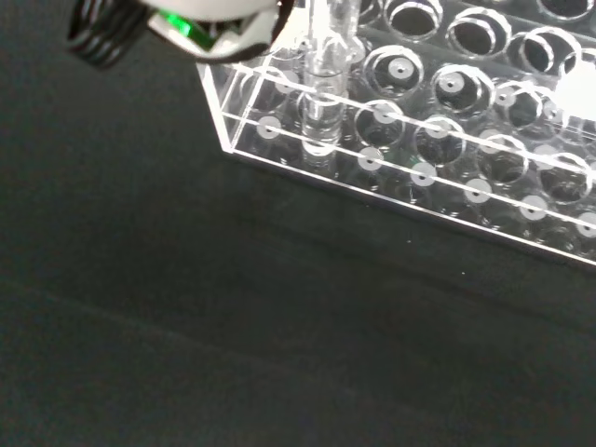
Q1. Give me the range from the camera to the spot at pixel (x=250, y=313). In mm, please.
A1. 235 millimetres

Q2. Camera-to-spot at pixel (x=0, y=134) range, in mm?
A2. 260 millimetres

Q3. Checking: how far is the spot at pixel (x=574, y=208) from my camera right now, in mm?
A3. 243 millimetres

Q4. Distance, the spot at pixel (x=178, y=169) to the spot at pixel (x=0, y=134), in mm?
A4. 83 millimetres

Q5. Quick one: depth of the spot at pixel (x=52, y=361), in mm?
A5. 229 millimetres

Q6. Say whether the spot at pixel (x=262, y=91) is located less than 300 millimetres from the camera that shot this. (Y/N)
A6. Y

